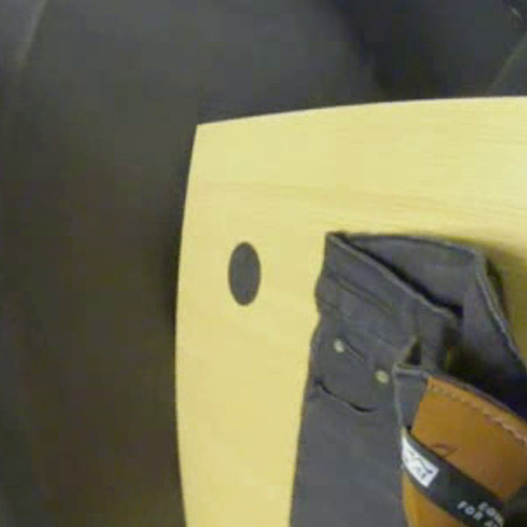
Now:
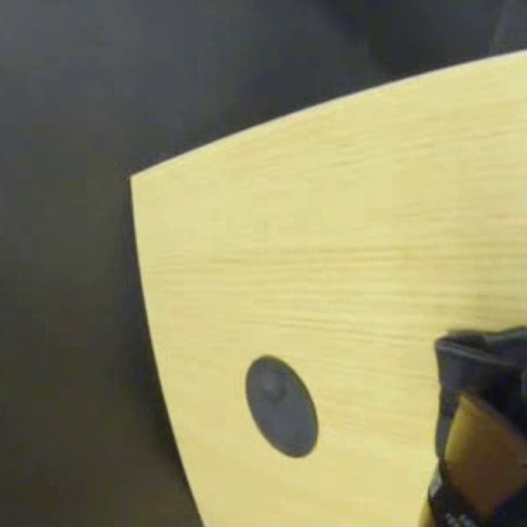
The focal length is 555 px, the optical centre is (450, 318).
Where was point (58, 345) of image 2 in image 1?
[124, 219]
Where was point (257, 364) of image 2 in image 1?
[238, 246]
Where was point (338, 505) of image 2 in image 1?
[258, 339]
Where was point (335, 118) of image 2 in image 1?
[297, 124]
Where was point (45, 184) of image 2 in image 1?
[144, 123]
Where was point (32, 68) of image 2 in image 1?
[151, 50]
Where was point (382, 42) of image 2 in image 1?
[395, 63]
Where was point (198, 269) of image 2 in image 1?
[220, 189]
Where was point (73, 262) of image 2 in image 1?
[148, 172]
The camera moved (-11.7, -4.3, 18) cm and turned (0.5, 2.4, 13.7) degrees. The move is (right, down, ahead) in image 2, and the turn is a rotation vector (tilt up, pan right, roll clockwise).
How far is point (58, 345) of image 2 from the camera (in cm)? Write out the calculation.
Match in image 1: (124, 219)
Lens distortion: too large to triangulate
Depth by eye ≈ 26.6 cm
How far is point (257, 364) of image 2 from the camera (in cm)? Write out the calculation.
Match in image 1: (238, 246)
Lens distortion: too large to triangulate
Depth by eye ≈ 23.7 cm
